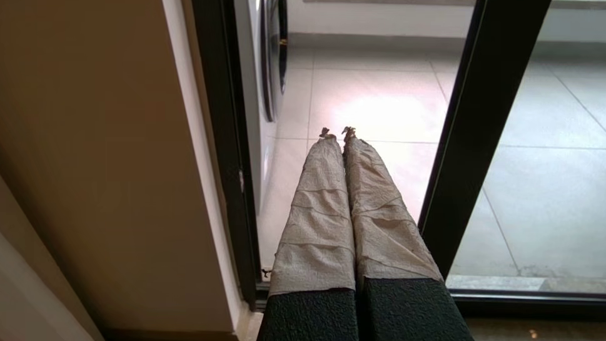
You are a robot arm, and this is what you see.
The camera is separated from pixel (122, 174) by 29 in.
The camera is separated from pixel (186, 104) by 24 in.
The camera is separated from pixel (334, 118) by 86 in.
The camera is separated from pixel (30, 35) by 22 in.
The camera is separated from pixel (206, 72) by 26 in.
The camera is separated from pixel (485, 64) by 20 in.
